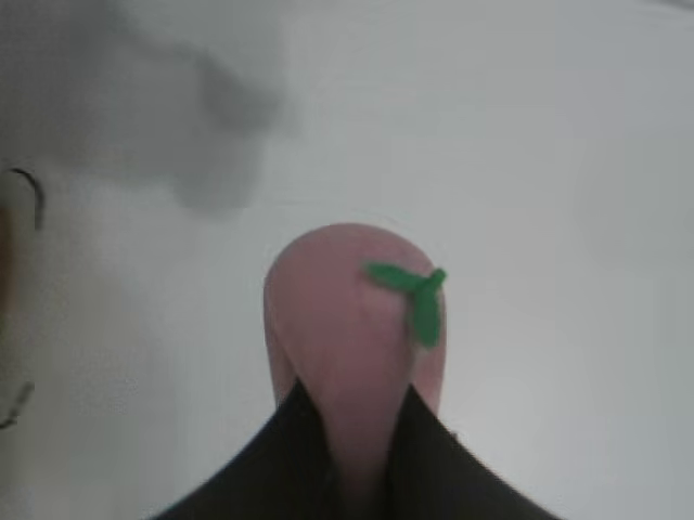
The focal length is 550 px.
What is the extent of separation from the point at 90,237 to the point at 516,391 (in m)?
0.297

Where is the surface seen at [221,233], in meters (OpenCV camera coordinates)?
(-0.086, -0.010, 0.372)

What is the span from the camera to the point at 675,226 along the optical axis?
15.81 inches

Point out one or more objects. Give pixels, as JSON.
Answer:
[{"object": "peach", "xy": [347, 326]}]

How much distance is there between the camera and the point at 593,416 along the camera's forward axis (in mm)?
371

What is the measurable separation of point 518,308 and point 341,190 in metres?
0.146

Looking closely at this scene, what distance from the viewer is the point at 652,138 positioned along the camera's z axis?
1.352 feet

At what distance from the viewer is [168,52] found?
0.390 meters

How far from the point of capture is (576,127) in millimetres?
408

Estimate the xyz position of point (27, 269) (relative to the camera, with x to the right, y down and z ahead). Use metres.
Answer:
(-0.206, 0.014, 0.359)

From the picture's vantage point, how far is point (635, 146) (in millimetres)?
410

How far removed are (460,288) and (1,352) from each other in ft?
0.971

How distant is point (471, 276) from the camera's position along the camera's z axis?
382 mm

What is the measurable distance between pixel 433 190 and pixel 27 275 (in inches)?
10.71

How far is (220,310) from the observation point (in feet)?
1.195
